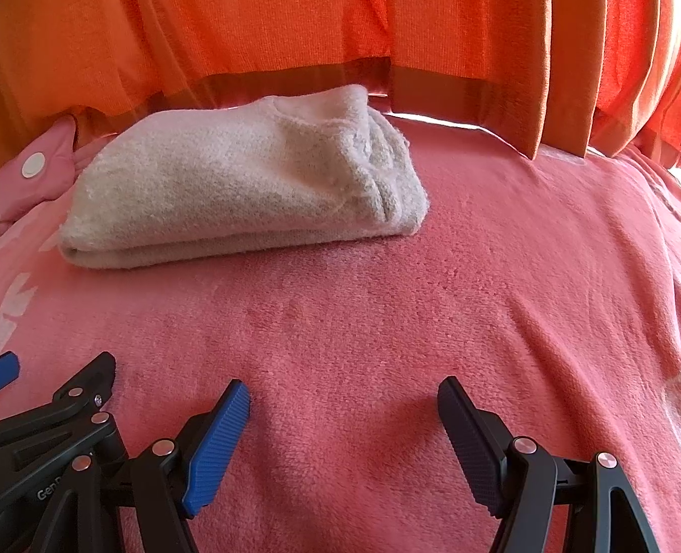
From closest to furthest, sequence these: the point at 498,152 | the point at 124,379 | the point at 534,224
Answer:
the point at 124,379, the point at 534,224, the point at 498,152

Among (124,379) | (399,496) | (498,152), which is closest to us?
(399,496)

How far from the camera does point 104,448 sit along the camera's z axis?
0.07m

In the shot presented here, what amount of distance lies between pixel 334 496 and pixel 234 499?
0.04 m

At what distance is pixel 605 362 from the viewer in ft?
0.40

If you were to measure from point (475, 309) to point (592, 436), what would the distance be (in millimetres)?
89

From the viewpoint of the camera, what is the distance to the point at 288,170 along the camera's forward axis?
161 mm

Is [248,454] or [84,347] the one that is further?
[84,347]

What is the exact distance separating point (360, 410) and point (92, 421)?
0.10 m

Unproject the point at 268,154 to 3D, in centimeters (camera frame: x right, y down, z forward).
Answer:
(-4.1, -7.1, 16.6)

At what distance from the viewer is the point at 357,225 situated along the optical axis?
0.528 feet

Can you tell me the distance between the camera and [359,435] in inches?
4.18

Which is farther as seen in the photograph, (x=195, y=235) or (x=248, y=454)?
(x=195, y=235)

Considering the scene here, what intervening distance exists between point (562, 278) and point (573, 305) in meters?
0.02

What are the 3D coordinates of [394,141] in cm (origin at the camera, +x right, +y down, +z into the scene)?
(3.6, -9.2, 19.7)

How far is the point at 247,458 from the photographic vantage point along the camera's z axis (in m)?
0.10

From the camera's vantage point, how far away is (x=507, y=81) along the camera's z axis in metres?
0.30

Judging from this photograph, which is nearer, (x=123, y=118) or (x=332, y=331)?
(x=332, y=331)

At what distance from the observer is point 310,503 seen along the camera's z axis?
87 millimetres

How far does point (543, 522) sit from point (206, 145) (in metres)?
0.22

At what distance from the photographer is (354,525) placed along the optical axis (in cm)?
8.1

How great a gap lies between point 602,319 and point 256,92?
1.560 feet

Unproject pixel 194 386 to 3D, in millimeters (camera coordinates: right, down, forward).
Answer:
(-64, 47, 120)
